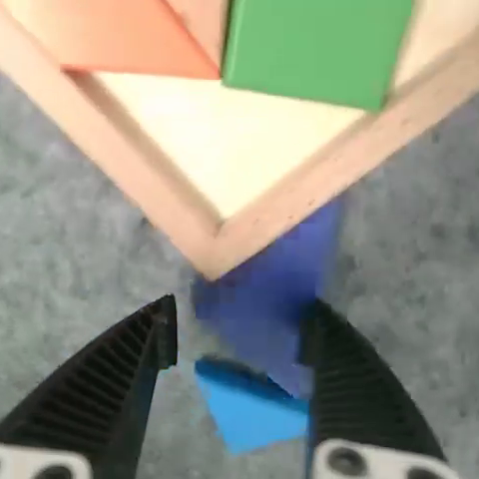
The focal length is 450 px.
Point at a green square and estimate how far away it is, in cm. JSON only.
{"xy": [313, 45], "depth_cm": 9.5}
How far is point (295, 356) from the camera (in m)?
0.13
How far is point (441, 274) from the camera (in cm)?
13.0
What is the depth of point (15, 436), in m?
0.08
